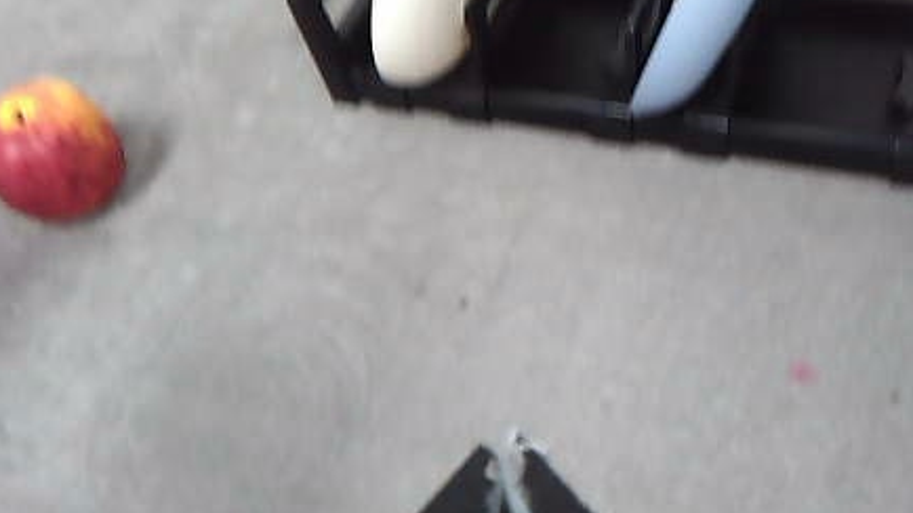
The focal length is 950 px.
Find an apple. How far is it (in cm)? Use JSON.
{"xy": [43, 148], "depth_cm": 49.5}
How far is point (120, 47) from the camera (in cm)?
62.6
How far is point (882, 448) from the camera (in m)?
0.380
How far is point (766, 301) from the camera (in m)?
0.429
